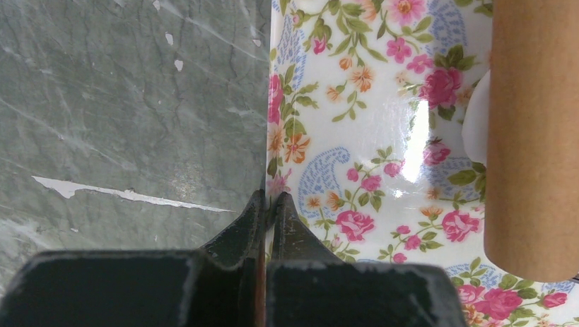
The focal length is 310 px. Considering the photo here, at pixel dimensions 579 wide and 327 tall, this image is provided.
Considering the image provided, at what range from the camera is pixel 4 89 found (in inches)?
5.38

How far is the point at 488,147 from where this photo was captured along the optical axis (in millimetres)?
115

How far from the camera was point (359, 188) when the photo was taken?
148 millimetres

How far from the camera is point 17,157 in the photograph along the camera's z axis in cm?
14.9

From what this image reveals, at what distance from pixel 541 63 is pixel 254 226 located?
101 millimetres

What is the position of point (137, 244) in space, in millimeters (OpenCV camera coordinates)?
(-84, 45, 167)

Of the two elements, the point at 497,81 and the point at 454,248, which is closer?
the point at 497,81

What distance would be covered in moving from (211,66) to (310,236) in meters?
0.085

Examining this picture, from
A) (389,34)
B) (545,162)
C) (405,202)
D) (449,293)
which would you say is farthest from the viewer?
(405,202)

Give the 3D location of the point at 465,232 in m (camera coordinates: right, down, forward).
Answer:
(0.090, 0.035, 0.156)

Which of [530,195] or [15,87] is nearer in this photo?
[530,195]

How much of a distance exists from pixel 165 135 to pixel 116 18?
5.2 centimetres

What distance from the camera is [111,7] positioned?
12.3 centimetres

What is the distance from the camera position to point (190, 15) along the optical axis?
0.124 meters

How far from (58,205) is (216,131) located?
9.7 centimetres

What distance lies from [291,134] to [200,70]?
48 millimetres

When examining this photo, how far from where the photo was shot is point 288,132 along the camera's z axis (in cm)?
13.6

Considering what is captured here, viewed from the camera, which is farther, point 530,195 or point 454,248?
point 454,248

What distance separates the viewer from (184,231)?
0.164 metres

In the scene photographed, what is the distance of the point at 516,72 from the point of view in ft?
0.319

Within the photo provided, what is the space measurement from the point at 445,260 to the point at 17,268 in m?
0.243

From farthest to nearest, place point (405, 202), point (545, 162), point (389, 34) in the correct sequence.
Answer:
point (405, 202), point (389, 34), point (545, 162)

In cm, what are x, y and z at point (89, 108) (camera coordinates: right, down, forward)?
(-9.2, -2.5, 13.9)
